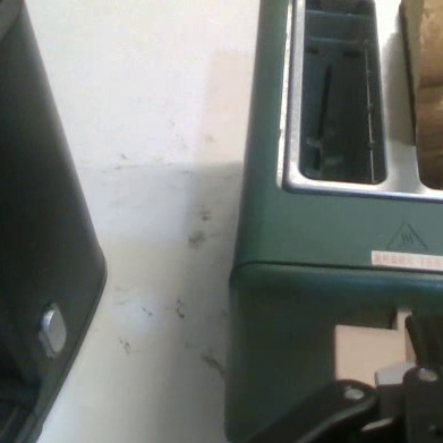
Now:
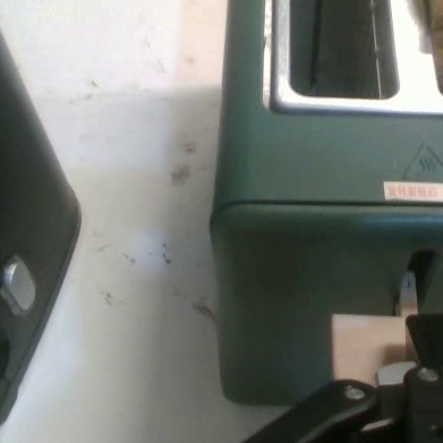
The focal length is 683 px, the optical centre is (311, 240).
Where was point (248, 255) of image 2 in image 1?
[259, 306]
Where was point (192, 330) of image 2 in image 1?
[200, 378]
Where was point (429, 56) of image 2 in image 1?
[413, 148]
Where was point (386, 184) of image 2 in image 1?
[373, 252]
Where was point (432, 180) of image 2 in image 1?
[410, 251]
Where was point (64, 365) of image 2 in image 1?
[84, 405]
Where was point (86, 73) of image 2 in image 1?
[117, 147]
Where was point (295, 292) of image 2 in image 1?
[295, 340]
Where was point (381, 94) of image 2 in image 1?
[373, 180]
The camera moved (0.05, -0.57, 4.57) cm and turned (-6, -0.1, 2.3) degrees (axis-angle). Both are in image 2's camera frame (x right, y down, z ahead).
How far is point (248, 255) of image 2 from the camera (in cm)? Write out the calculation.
Same point in image 1: (259, 306)
Lens distortion: small
Corrected for the turn = (259, 306) rotated by (6, 0.1, -2.3) degrees = (262, 236)
Parallax in y = 236 − 255 = -19 px
Pixels from centre = 236 − 240 = -4 px
Depth = (focal length × move down − pixels from centre × move ahead) ÷ parallax = (683 × (-0.57) − (-4) × 4.57) ÷ (-19) = (-389.31 − (-18.28)) ÷ (-19) = -371.03 ÷ (-19) = 19.5 cm
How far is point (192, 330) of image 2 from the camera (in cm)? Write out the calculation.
Same point in image 1: (200, 378)
Lens distortion: small
Corrected for the turn = (200, 378) rotated by (6, 0.1, -2.3) degrees = (207, 309)
Parallax in y = 309 − 330 = -21 px
Pixels from centre = 309 − 240 = 69 px
Depth = (focal length × move down − pixels from centre × move ahead) ÷ parallax = (683 × (-0.57) − 69 × 4.57) ÷ (-21) = (-389.31 − 315.33) ÷ (-21) = -704.64 ÷ (-21) = 33.6 cm
